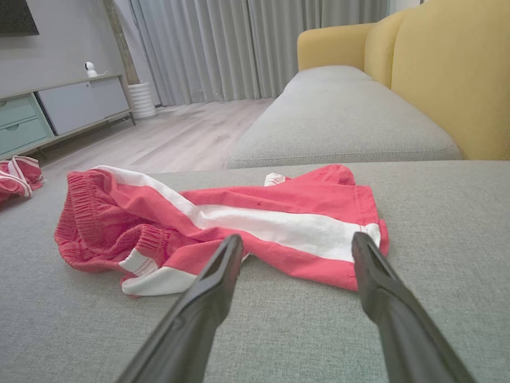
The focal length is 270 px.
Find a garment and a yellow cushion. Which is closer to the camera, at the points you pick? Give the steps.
Garment: at (137, 229), depth: about 22.0 cm
Yellow cushion: at (379, 70), depth: about 157.5 cm
Comparison: 22.0 < 157.5
Closer to the camera: garment
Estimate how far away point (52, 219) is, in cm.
34.7
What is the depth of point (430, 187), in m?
0.330
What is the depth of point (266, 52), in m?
3.342
